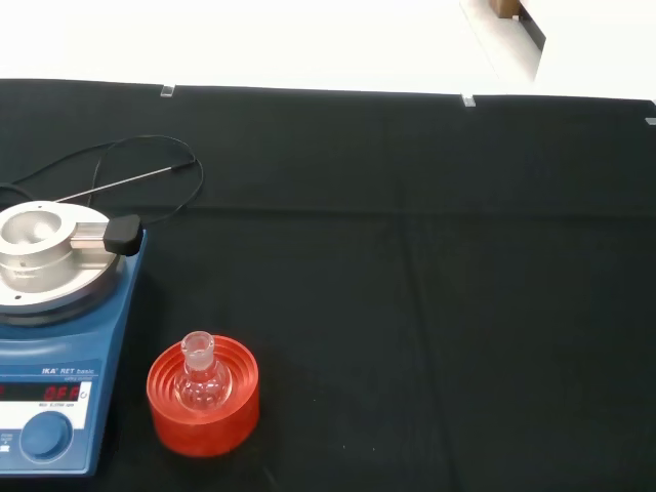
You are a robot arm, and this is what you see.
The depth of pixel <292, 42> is 68.2 inches.
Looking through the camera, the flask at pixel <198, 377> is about 20.8 inches away.
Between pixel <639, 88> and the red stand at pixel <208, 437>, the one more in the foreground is the red stand at pixel <208, 437>.
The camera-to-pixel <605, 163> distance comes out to 36.8 inches.
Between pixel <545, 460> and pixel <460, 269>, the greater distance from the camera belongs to pixel <460, 269>.
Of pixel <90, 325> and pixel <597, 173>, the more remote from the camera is pixel <597, 173>.
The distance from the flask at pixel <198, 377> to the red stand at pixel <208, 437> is 1.9 inches.
